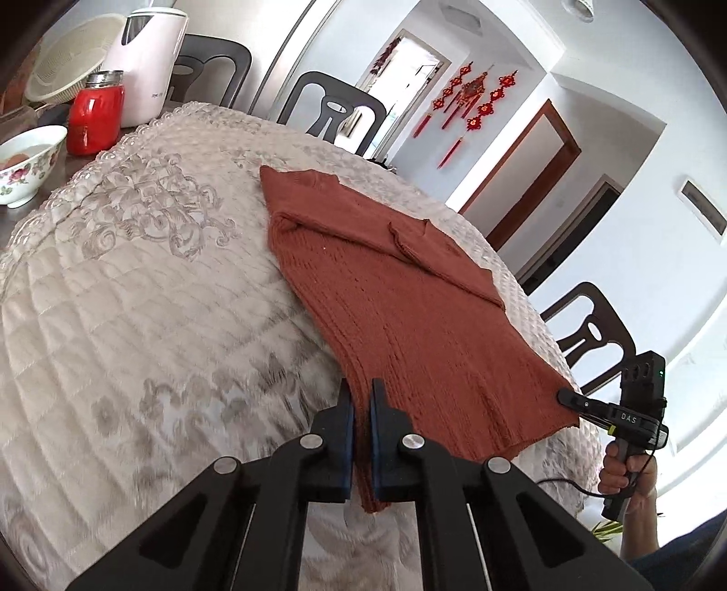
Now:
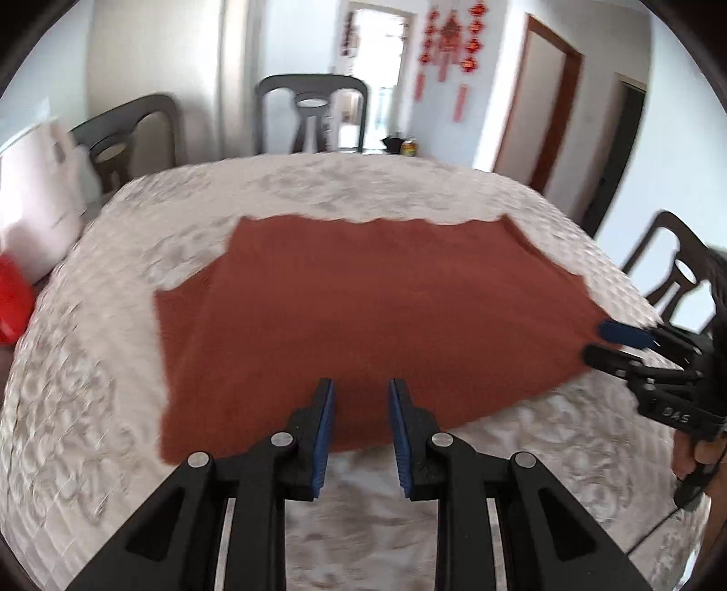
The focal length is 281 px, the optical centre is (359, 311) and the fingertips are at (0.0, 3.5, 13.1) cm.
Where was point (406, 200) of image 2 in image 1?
[392, 198]
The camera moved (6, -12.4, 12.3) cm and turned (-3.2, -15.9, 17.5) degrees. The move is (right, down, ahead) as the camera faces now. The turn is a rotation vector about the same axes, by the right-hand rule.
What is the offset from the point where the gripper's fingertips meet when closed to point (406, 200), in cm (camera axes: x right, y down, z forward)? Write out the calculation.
In image 1: (392, 198)
Lens distortion: too large to triangulate
Depth: about 30.8 cm
Right of the camera: about 5.6 cm
Down from the camera: about -13.1 cm
Offset = (right, down, depth) - fingertips = (5.6, -13.1, 30.8) - (0.0, 3.5, 13.1) = (5.6, -16.6, 17.7) cm
Between the fingers? no
